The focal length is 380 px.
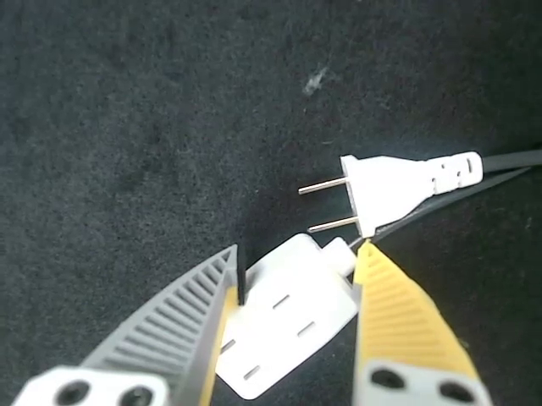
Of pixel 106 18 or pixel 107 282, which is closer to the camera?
pixel 106 18

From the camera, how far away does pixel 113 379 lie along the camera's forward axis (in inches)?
2.81

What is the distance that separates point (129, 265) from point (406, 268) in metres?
0.096

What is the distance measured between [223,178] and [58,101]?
5.7 cm

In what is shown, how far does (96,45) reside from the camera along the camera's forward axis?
0.382 feet

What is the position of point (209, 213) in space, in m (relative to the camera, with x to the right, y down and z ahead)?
(-0.017, 0.005, 0.129)

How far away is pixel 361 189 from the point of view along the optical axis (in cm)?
11.2

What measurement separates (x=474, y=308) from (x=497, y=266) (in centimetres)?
1.7

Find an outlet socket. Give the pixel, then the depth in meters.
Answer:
(289, 316), 0.117 meters

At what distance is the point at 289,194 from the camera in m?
0.126

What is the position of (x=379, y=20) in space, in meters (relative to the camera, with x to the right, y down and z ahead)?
(0.034, -0.051, 0.111)

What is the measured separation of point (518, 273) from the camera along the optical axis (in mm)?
130

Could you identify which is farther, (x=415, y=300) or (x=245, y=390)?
(x=245, y=390)

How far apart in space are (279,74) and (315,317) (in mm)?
74

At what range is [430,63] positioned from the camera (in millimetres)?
113

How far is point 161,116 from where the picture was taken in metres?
0.121

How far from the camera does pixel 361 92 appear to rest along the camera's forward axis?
11.6cm
